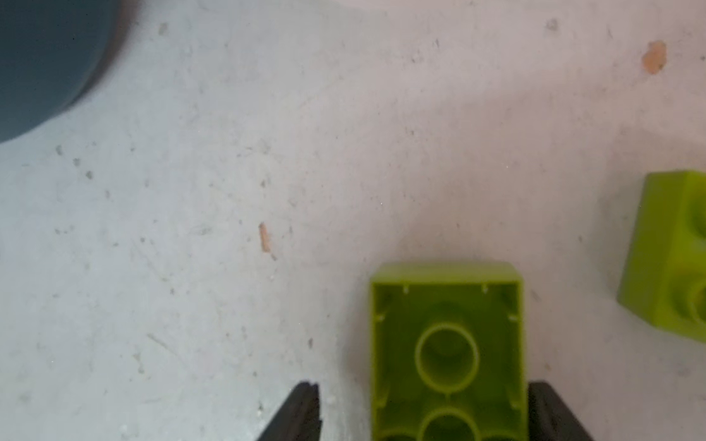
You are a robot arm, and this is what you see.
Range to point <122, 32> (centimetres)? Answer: 12.4 cm
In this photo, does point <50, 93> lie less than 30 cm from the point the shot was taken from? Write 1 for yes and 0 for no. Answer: 1
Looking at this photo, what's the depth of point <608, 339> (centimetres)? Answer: 10.1 cm
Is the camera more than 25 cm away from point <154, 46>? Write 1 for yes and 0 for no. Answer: 0
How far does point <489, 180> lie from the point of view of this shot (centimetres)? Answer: 10.5 cm
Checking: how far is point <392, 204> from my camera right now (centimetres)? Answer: 11.1 cm
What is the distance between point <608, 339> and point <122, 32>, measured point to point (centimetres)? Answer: 15.1 cm
